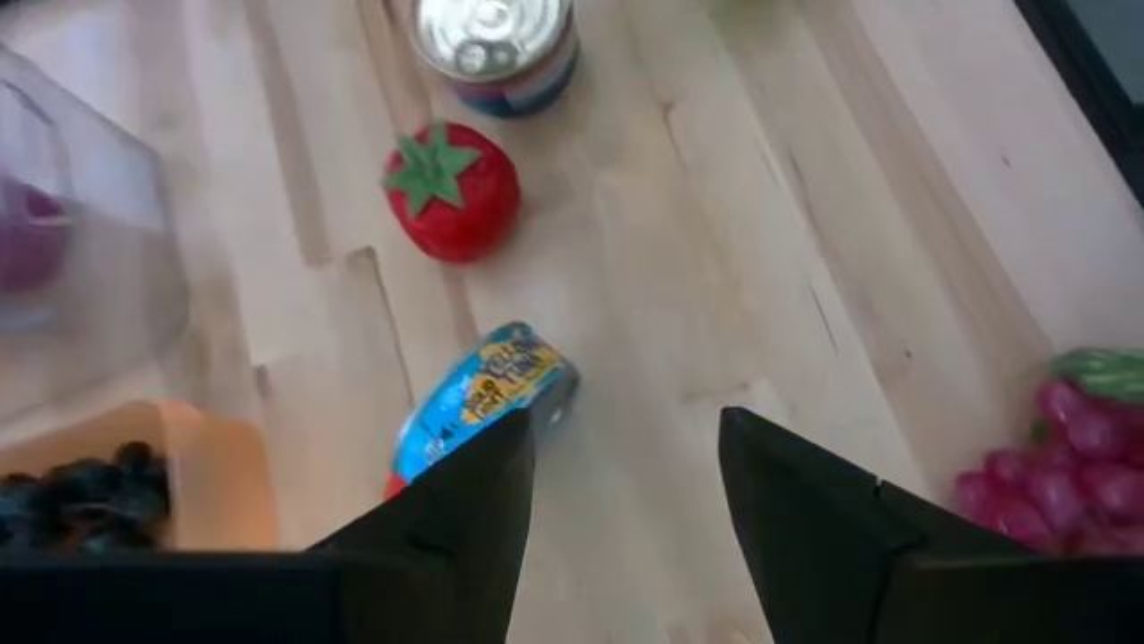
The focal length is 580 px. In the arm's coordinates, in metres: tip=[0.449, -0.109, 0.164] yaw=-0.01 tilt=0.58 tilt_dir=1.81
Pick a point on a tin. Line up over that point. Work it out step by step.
Tin: at (497, 45)
Spot straight below the gripper: (657, 442)
Gap right in the image ≈ -0.073 m
Gap up in the image ≈ 0.196 m
Image right, in the arm's axes = (cos(yaw), sin(yaw)) = (cos(-0.01), sin(-0.01)) = (1.000, -0.010)
Image up, in the arm's axes = (-sin(yaw), cos(yaw)) = (0.010, 1.000)
Move = gap right × image right + gap up × image up = -0.073 × (1.000, -0.010) + 0.196 × (0.010, 1.000) = (-0.071, 0.197) m
New position = tip + move = (0.449, -0.109) + (-0.071, 0.197) = (0.378, 0.088) m
Distance to move = √((-0.071)² + 0.197²) = 0.209 m
Lined up before moving (within 0.02 m)? 0.209 ≥ 0.02, so no
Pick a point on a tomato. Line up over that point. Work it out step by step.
Tomato: at (451, 172)
Spot straight below the gripper: (657, 442)
Gap right in the image ≈ -0.087 m
Gap up in the image ≈ 0.119 m
Image right, in the arm's axes = (cos(yaw), sin(yaw)) = (cos(-0.01), sin(-0.01)) = (1.000, -0.010)
Image up, in the arm's axes = (-sin(yaw), cos(yaw)) = (0.010, 1.000)
Move = gap right × image right + gap up × image up = -0.087 × (1.000, -0.010) + 0.119 × (0.010, 1.000) = (-0.086, 0.120) m
New position = tip + move = (0.449, -0.109) + (-0.086, 0.120) = (0.363, 0.011) m
Distance to move = √((-0.086)² + 0.120²) = 0.148 m
Lined up before moving (within 0.02 m)? 0.148 ≥ 0.02, so no
